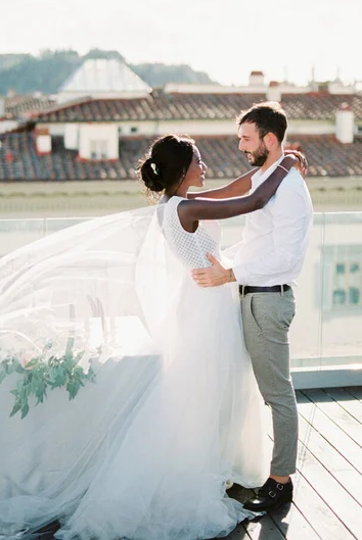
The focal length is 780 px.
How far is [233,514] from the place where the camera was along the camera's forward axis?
2683 millimetres

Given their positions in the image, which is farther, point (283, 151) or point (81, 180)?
point (81, 180)

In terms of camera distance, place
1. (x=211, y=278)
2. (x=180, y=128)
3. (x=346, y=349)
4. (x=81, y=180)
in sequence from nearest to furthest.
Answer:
(x=211, y=278)
(x=346, y=349)
(x=81, y=180)
(x=180, y=128)

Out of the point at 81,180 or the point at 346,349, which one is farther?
the point at 81,180

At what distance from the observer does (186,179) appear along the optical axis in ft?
8.77

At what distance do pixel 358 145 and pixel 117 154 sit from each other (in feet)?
23.6

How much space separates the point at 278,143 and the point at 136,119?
19976 mm

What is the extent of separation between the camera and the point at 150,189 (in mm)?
2716

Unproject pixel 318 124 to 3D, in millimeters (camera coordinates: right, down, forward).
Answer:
(4124, -4386, 23407)

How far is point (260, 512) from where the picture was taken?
9.02 ft

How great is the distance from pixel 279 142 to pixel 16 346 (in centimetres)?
116

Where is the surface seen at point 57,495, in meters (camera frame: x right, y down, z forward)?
(-0.43, 0.79, 2.74)

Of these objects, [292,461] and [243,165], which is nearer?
[292,461]

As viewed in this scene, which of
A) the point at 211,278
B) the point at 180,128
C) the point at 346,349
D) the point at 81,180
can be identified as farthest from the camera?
the point at 180,128

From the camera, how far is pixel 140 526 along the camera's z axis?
2.57 metres

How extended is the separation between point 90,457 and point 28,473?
0.23m

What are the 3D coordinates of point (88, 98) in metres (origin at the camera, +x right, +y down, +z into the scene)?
(-2.78, -5.17, 23.37)

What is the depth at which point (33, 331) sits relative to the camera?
277cm

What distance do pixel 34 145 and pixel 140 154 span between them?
2983 millimetres

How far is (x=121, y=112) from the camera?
22581 millimetres

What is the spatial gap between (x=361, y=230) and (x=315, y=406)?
1107mm

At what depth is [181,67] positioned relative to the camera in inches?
1407

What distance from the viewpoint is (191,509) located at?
2.61 meters
